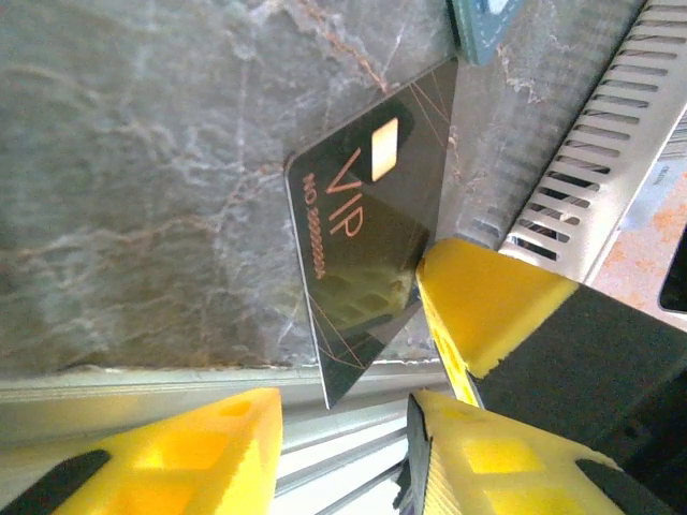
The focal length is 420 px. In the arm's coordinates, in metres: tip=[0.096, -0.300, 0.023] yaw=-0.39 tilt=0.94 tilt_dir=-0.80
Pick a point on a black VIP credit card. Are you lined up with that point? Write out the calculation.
Black VIP credit card: at (363, 187)
Going straight down, the gripper lands at: (295, 377)
Error right in the picture: about 0.026 m
Error up in the picture: about 0.040 m
Picture right, in the arm's axes = (cos(yaw), sin(yaw)) = (cos(-0.39), sin(-0.39)) = (0.925, -0.380)
Picture up, in the arm's axes = (-sin(yaw), cos(yaw)) = (0.380, 0.925)
Move = error right * picture right + error up * picture up = 0.026 * (0.925, -0.380) + 0.040 * (0.380, 0.925) = (0.039, 0.027) m
Goal = tip + move = (0.096, -0.300) + (0.039, 0.027) = (0.135, -0.273) m
Length of the move = sqrt(0.039^2 + 0.027^2) = 0.047 m
Lined up (within 0.02 m)? 0.047 >= 0.02, so no
